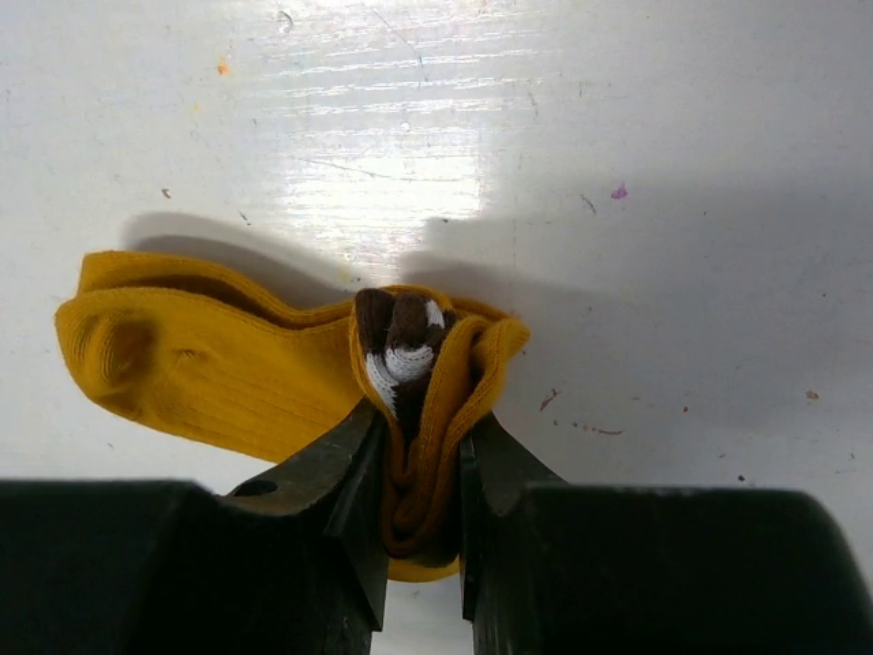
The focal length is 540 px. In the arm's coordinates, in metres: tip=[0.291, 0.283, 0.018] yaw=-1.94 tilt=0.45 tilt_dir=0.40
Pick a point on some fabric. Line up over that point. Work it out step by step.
Fabric: at (178, 344)
Spot straight below the gripper: (438, 373)
Offset right in the image ≈ -0.087 m
Offset up in the image ≈ -0.003 m
Image right, in the arm's axes = (cos(yaw), sin(yaw)) = (cos(-1.94), sin(-1.94)) = (-0.361, -0.933)
Image up, in the arm's axes = (-sin(yaw), cos(yaw)) = (0.933, -0.361)
Move = offset right * image right + offset up * image up = -0.087 * (-0.361, -0.933) + (-0.003) * (0.933, -0.361) = (0.029, 0.082) m
Target = tip + move = (0.291, 0.283) + (0.029, 0.082) = (0.320, 0.365) m
Length of the move = sqrt(0.029^2 + 0.082^2) = 0.087 m
Lined up before the move (within 0.02 m)? 0.087 >= 0.02, so no
